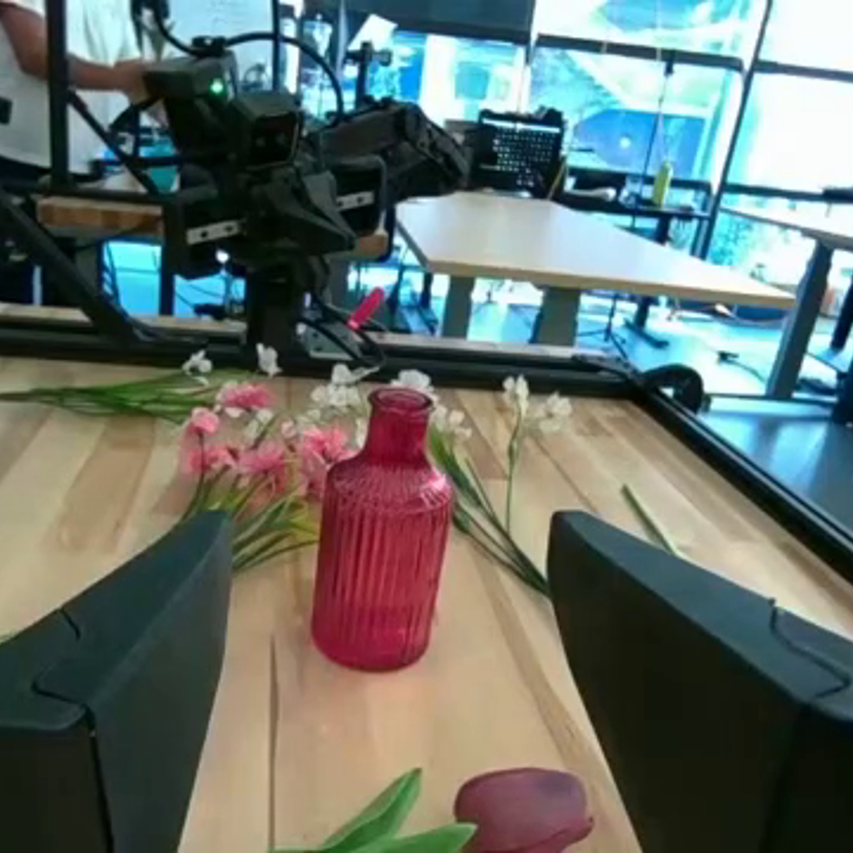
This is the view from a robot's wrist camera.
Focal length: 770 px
Operator: If a vertical crop line were drawn between the dark red bud and the red vase, which side, left or right, should you keep to retain the dark red bud?
Robot: Right
Operator: Measuring each object's horizontal distance from the right edge of the image, which is farther, the dark red bud or the red vase?
Robot: The red vase
Operator: Sorting the dark red bud and the red vase by pixel row counted from the top, largest first, which ends up first in the list: the red vase or the dark red bud?
Robot: The dark red bud
Operator: Sorting the dark red bud and the red vase by pixel row counted from the top, largest first, which ends up first in the list: the dark red bud or the red vase?
Robot: The dark red bud
